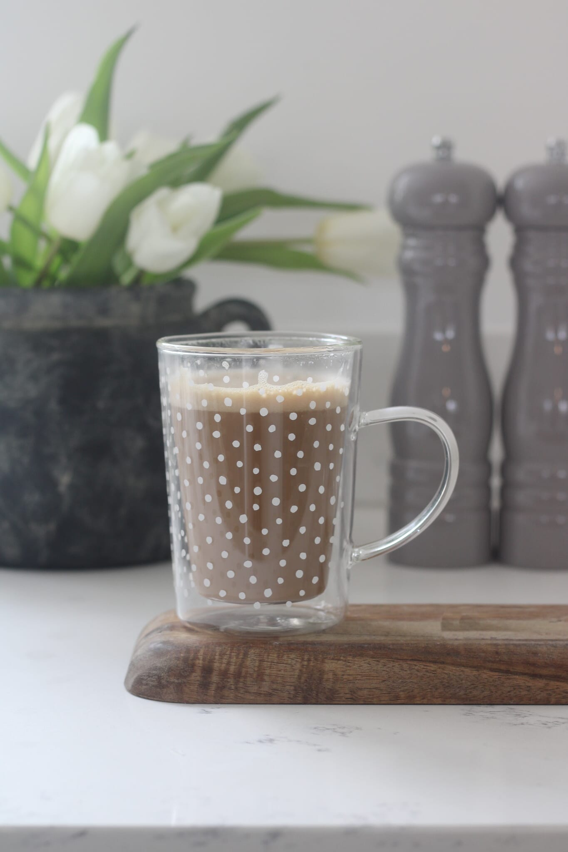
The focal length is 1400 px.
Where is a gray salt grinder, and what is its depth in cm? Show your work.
Location: (444, 354)
Edges: (444, 139), (444, 565)
Span in pixels = 565 − 139 = 426 px
Actual span ≈ 21.9 cm
Distance = focal length × actual span / span in pixels = 1400 × 21.9 / 426 = 72.0 cm
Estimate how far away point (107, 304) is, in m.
0.69
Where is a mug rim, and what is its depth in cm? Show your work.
Location: (287, 349)
Edges: (156, 344), (362, 344)
Span in pixels = 362 − 156 = 206 px
Actual span ≈ 8.7 cm
Distance = focal length × actual span / span in pixels = 1400 × 8.7 / 206 = 59.1 cm
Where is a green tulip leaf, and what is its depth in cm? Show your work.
Location: (119, 216)
Edges: (66, 286), (223, 140)
Span in pixels = √((223 − 66)² + (286 − 140)²) = 214 px
Actual span ≈ 10.5 cm
Distance = focal length × actual span / span in pixels = 1400 × 10.5 / 214 = 68.7 cm
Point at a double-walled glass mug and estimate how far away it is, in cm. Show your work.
Location: (270, 477)
Edges: (267, 334), (272, 630)
Span in pixels = √((272 − 267)² + (630 − 334)²) = 296 px
Actual span ≈ 11.8 cm
Distance = focal length × actual span / span in pixels = 1400 × 11.8 / 296 = 55.8 cm
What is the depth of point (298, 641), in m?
0.55
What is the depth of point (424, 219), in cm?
70.1
